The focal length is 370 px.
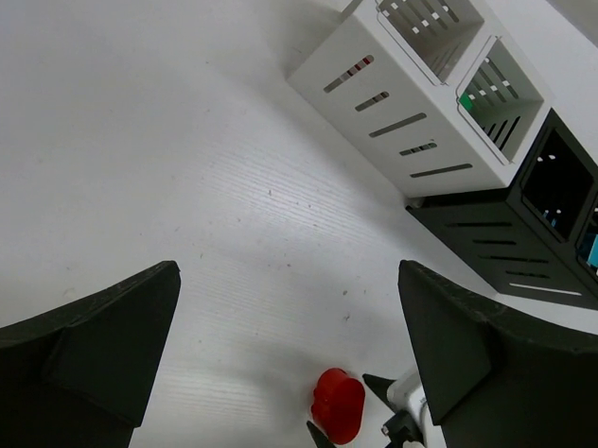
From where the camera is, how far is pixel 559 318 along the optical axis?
1.734 ft

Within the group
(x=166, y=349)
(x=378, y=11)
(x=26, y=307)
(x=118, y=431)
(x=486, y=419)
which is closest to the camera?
(x=486, y=419)

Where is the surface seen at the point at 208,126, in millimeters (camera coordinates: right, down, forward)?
(-82, -89, 337)

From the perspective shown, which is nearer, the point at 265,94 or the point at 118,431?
the point at 118,431

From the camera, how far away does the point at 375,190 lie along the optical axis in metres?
0.407

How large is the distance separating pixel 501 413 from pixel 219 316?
11.45 inches

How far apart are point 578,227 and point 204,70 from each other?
0.375 meters

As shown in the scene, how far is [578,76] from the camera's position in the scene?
22.06 inches

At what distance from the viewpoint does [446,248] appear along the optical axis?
44.6 cm

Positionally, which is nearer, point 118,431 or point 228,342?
point 118,431

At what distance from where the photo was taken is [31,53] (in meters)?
0.285

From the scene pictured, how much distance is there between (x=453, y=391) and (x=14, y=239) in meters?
0.315

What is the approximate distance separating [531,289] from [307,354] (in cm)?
26.8

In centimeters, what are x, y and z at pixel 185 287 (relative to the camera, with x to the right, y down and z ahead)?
(-10.0, 5.6, 32.6)

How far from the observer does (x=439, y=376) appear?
0.350ft

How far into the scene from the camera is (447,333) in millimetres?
100

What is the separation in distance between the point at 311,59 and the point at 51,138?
0.719ft

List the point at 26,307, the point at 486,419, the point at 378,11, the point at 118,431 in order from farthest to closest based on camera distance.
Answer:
the point at 26,307, the point at 378,11, the point at 118,431, the point at 486,419

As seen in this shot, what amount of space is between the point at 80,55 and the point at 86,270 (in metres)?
0.174

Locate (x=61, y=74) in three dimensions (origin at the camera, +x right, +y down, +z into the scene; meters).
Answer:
(-0.188, -0.119, 0.292)

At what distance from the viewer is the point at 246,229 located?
349mm

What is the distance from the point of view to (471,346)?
3.36 inches

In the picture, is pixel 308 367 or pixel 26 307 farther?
pixel 308 367
